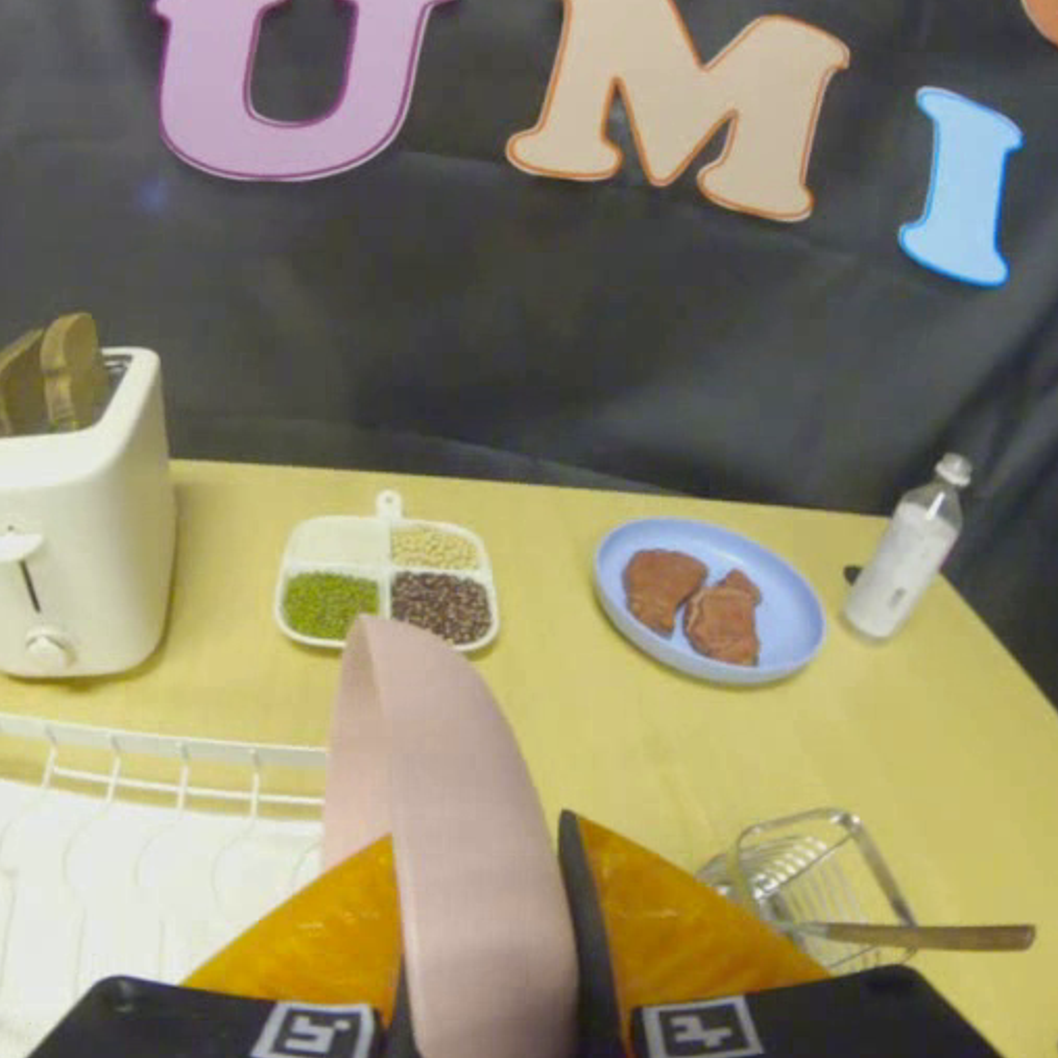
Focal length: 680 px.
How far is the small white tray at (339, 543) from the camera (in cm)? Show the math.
Real span ≈ 17.0 cm
Opposite edges: (281, 569), (491, 572)
Span in pixels = √((491 − 281)² + (572 − 569)²) = 210 px
Distance = focal length × real span / span in pixels = 680 × 17.0 / 210 = 55.0 cm
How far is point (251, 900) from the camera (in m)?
0.281
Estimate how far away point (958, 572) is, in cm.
96.3
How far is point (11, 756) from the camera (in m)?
0.315
